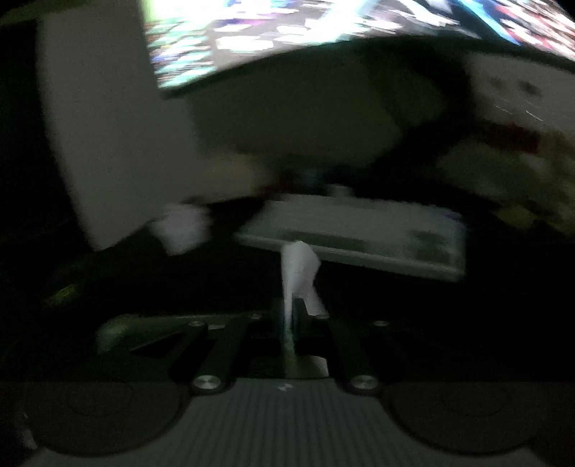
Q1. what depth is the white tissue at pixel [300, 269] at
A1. Roughly 13.5 cm.

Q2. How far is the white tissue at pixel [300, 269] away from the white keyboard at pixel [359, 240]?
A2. ~22.5 cm

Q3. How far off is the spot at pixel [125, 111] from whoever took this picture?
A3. 81.5 cm or so.

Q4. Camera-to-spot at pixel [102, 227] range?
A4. The depth is 104.4 cm.

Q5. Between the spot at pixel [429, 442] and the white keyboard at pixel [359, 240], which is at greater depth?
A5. Probably the white keyboard at pixel [359, 240].

